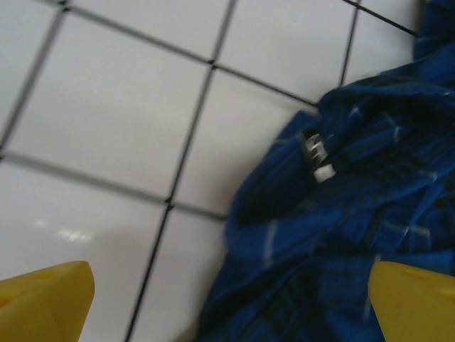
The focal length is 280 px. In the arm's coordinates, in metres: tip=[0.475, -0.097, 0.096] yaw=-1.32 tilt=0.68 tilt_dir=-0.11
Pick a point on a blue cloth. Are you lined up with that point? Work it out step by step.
Blue cloth: pixel (306, 239)
Going straight down, the gripper lands at: (191, 248)
Error right in the picture: about 0.058 m
Error up in the picture: about 0.008 m
Picture right, in the arm's axes = (cos(yaw), sin(yaw)) = (cos(-1.32), sin(-1.32)) = (0.248, -0.969)
Picture up, in the arm's axes = (-sin(yaw), cos(yaw)) = (0.969, 0.248)
Move = error right * picture right + error up * picture up = 0.058 * (0.248, -0.969) + 0.008 * (0.969, 0.248) = (0.022, -0.054) m
Goal = tip + move = (0.475, -0.097) + (0.022, -0.054) = (0.497, -0.151) m
Distance to move = sqrt(0.022^2 + (-0.054)^2) = 0.058 m
Lined up (within 0.02 m)? 0.058 >= 0.02, so no
